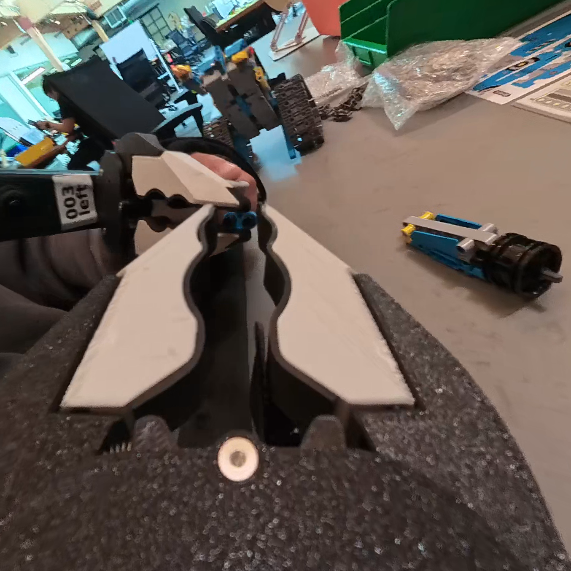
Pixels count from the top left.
Which one's nearer, the surface at 484,248 or the surface at 286,98? Answer in a sentence. -> In the comparison between the surface at 484,248 and the surface at 286,98, the closer to the camera is the surface at 484,248.
Calculate the distance from the surface at 541,29 to the surface at 541,9. Answer in a sentence. -> From the surface at 541,29 to the surface at 541,9 it is 2.4 inches.
closest to cam between the surface at 359,168 and the surface at 131,108? Answer in a sentence. -> Of the surface at 359,168 and the surface at 131,108, the shallower in depth is the surface at 359,168.
